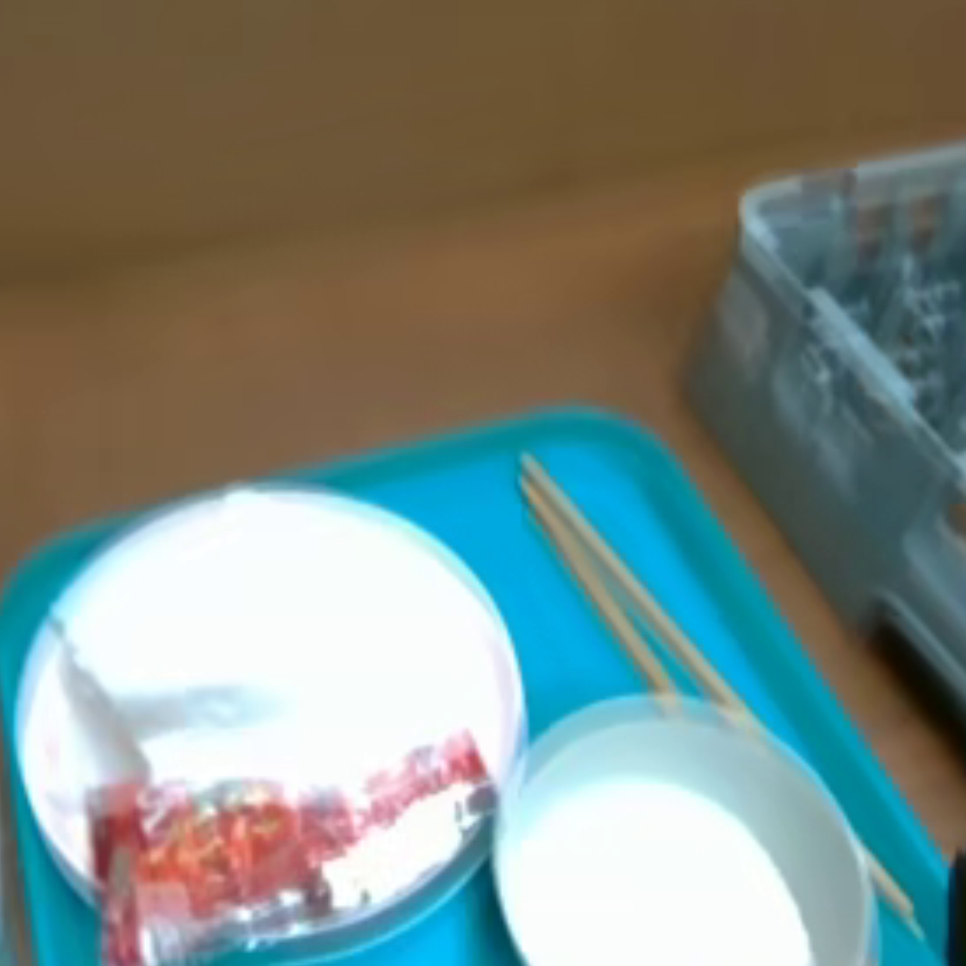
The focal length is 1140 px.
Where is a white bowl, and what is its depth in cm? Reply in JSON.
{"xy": [670, 810], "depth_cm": 40.5}
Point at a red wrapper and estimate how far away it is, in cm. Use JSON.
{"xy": [225, 859], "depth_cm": 36.7}
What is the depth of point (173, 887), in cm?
36.0
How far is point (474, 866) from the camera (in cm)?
39.6
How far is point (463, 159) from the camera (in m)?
0.634
